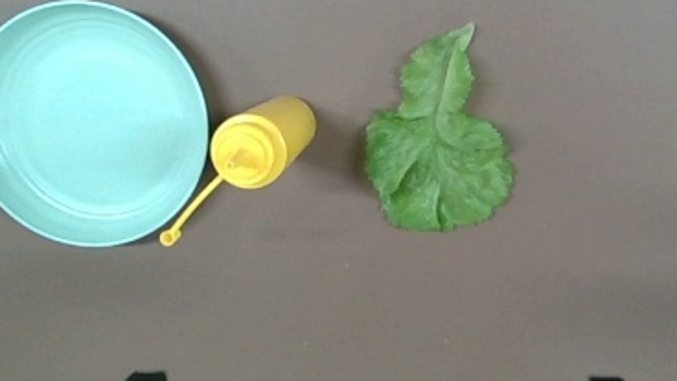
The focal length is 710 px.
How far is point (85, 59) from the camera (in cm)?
57.4
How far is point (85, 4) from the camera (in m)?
0.55
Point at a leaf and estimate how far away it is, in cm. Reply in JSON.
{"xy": [440, 172], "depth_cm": 57.6}
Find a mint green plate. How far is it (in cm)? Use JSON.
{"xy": [85, 126], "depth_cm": 58.4}
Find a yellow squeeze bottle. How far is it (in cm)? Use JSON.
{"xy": [262, 140], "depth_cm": 43.4}
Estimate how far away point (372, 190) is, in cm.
59.4
